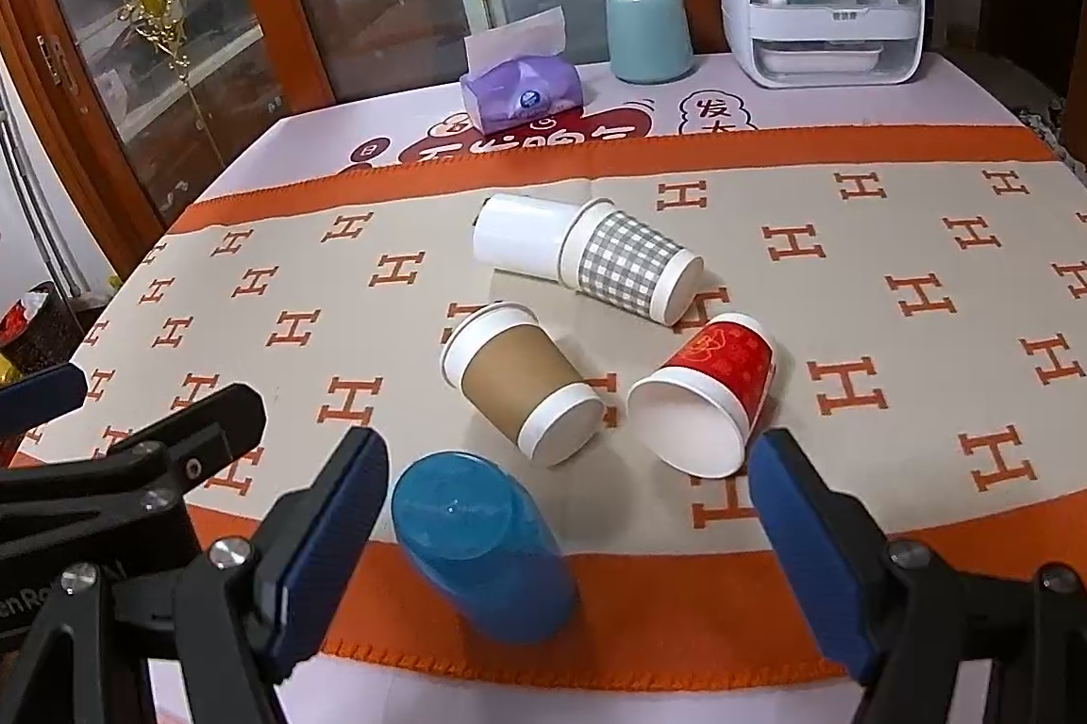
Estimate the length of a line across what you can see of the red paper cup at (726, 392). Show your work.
True size ≈ 8.8 cm
Edge pixels: (655, 452), (774, 353)
Size in the image = √((774 - 655)² + (452 - 353)²) = 155 px
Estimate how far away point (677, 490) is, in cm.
30.6
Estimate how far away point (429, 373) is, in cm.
40.6
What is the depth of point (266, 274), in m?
0.543
